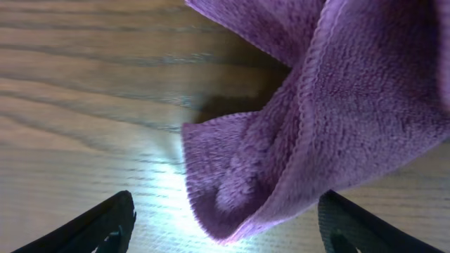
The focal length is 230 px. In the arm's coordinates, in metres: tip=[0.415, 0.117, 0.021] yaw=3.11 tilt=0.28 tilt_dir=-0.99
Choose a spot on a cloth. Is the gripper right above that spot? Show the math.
Cloth: pixel (354, 117)
Where the gripper would land: (229, 187)
Offset right in the picture ≈ 0.055 m
Offset up in the picture ≈ 0.037 m
Picture right, in the arm's axes = (cos(yaw), sin(yaw)) = (cos(3.11), sin(3.11)) = (-1.000, 0.032)
Picture up, in the arm's axes = (-sin(yaw), cos(yaw)) = (-0.032, -1.000)
Move = offset right × picture right + offset up × picture up = 0.055 × (-1.000, 0.032) + 0.037 × (-0.032, -1.000) = (-0.056, -0.035) m
Target = tip + move = (0.415, 0.117) + (-0.056, -0.035) = (0.359, 0.082) m
Length of the move = √((-0.056)² + (-0.035)²) = 0.066 m
Lined up (within 0.02 m)? 0.066 ≥ 0.02, so no
